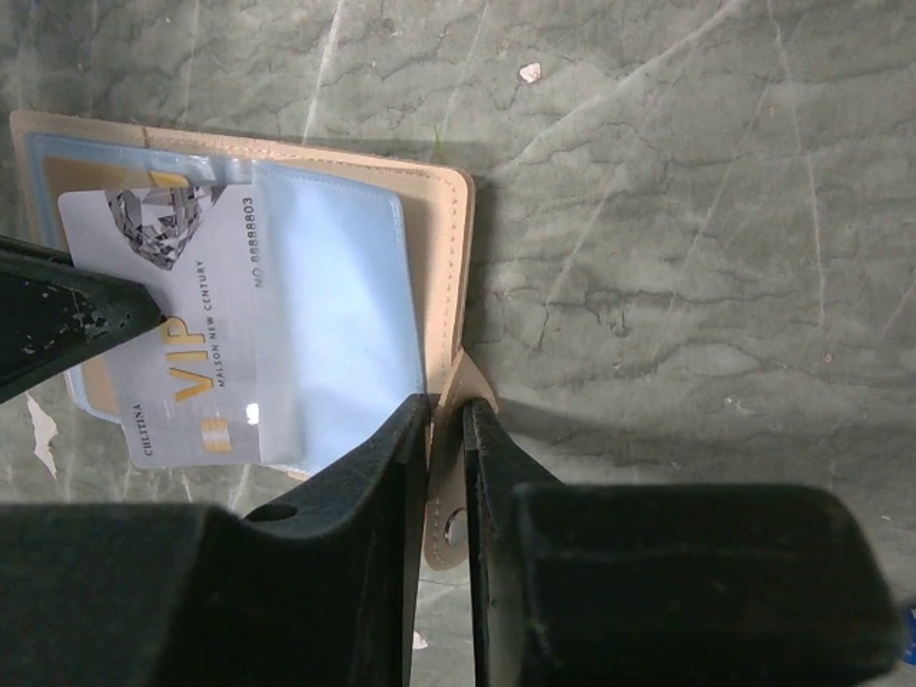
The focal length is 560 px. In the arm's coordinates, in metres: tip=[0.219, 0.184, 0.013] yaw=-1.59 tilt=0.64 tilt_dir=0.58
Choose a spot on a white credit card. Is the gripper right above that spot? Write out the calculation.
White credit card: pixel (182, 242)
Going straight down, the gripper lands at: (457, 402)
Gap right in the image ≈ -0.076 m
Gap up in the image ≈ 0.039 m
Image right, in the arm's axes = (cos(yaw), sin(yaw)) = (cos(-1.59), sin(-1.59)) = (-0.019, -1.000)
Image up, in the arm's axes = (-sin(yaw), cos(yaw)) = (1.000, -0.019)
Move = gap right × image right + gap up × image up = -0.076 × (-0.019, -1.000) + 0.039 × (1.000, -0.019) = (0.040, 0.075) m
New position = tip + move = (0.219, 0.184) + (0.040, 0.075) = (0.259, 0.259) m
Length of the move = √(0.040² + 0.075²) = 0.085 m
Lined up (within 0.02 m)? 0.085 ≥ 0.02, so no
